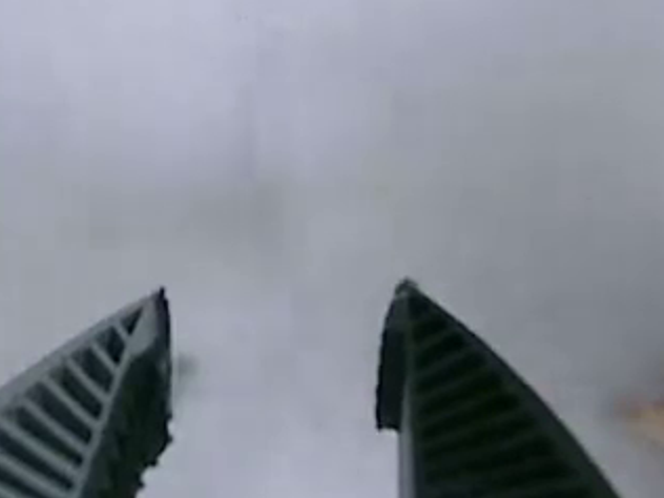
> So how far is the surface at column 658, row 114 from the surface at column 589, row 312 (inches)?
1.3 inches
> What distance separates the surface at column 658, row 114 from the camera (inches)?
6.1 inches
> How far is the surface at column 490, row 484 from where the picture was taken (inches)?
3.8 inches
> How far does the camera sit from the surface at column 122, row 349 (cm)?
11.6 centimeters
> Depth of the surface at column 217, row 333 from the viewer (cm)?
15.7 centimeters
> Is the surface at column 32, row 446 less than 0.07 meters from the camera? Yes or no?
no
